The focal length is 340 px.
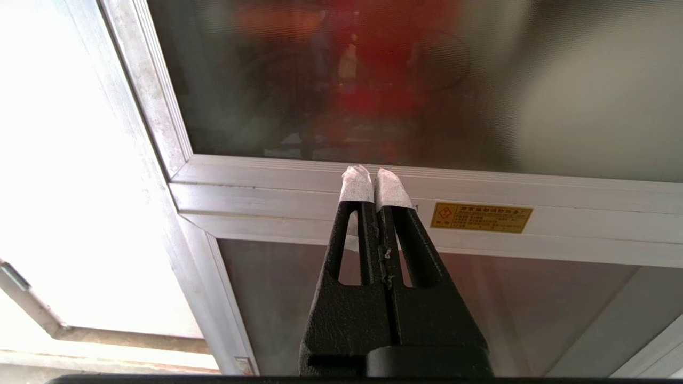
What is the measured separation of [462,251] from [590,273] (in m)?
0.148

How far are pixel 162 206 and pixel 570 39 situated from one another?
1.302 feet

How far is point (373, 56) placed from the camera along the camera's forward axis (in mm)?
267

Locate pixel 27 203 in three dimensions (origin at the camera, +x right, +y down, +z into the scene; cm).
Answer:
(-64.1, 2.2, 69.5)

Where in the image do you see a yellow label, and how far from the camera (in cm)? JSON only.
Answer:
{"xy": [482, 216], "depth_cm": 34.0}

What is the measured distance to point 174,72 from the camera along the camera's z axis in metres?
0.279

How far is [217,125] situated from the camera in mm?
311

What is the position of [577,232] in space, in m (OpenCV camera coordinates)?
(0.231, 0.039, 0.340)

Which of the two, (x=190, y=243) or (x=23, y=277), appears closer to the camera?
(x=190, y=243)

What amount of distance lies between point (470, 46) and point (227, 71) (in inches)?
7.54

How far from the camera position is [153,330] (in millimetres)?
1004

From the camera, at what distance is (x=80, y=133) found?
576mm

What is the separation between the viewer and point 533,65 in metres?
0.267

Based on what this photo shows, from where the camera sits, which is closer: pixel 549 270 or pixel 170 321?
pixel 549 270

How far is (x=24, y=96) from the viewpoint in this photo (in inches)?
21.28

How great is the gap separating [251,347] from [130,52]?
0.460 m

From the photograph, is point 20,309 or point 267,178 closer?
point 267,178

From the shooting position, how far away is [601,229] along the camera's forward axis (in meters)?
0.335
